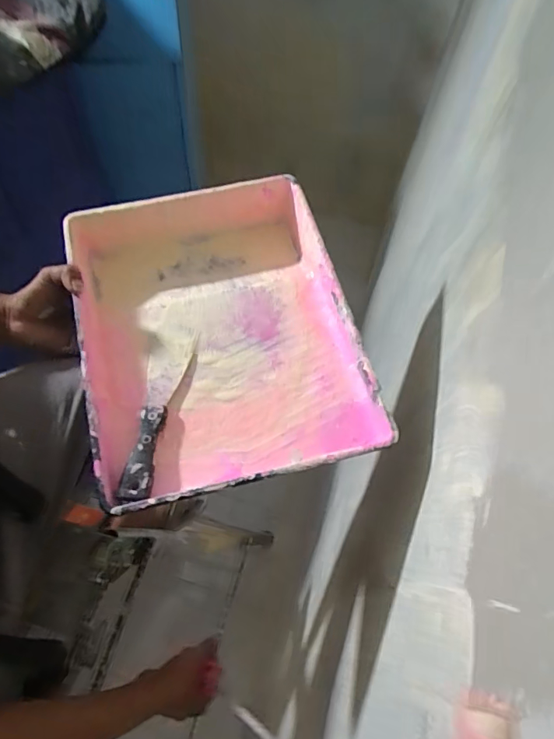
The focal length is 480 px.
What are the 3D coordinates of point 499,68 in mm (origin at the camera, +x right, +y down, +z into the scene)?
(482, -652, 1032)

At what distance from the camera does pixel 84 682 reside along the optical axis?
53.5 centimetres

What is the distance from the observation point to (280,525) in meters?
2.220

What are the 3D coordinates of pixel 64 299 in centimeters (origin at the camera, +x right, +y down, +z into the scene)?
(-22.9, -7.6, 51.4)

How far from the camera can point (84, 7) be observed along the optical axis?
1.021 meters

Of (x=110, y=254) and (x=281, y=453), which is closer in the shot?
(x=281, y=453)

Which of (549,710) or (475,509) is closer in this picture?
(549,710)

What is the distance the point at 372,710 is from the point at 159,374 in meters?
0.370

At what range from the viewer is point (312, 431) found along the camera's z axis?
483mm

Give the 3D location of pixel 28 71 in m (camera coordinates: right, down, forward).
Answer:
(-0.476, -0.570, 0.914)

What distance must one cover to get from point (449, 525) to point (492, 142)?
1127 mm

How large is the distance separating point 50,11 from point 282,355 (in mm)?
965

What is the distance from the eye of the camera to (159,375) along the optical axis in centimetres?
50.1

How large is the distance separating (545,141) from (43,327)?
1189 mm

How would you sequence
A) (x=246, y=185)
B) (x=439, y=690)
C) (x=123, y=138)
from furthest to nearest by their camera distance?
(x=123, y=138), (x=246, y=185), (x=439, y=690)

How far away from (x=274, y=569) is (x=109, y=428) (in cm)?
194.1

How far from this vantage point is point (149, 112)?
4.564 ft

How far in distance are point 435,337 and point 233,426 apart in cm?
34.5

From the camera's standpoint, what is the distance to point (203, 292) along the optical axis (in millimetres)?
579

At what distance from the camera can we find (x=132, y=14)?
1.258 m

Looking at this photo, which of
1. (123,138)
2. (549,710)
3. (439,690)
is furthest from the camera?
(123,138)

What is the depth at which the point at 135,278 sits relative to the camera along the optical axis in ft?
1.994
